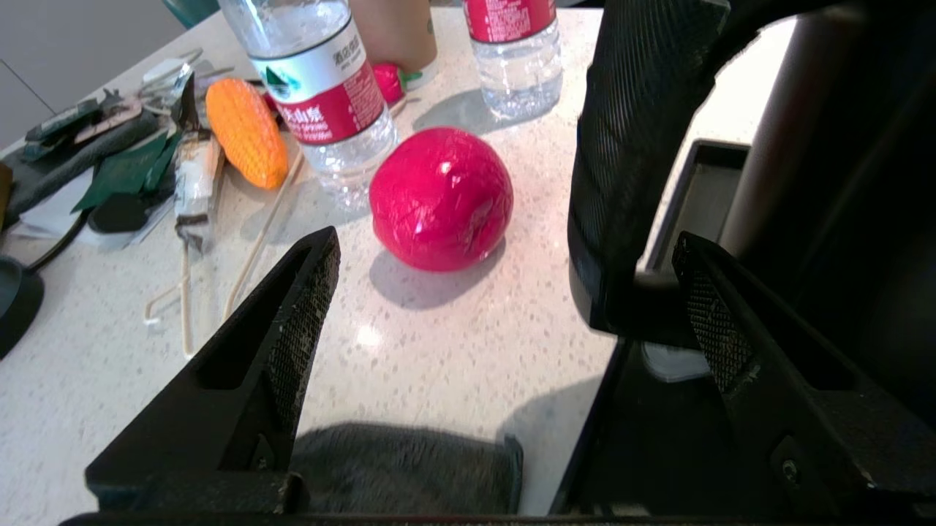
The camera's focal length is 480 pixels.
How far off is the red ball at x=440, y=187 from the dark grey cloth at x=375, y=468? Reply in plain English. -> The distance is about 0.136 m.
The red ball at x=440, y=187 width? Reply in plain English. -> About 0.074 m across.
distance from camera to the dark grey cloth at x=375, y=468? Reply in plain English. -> The depth is 0.212 m.
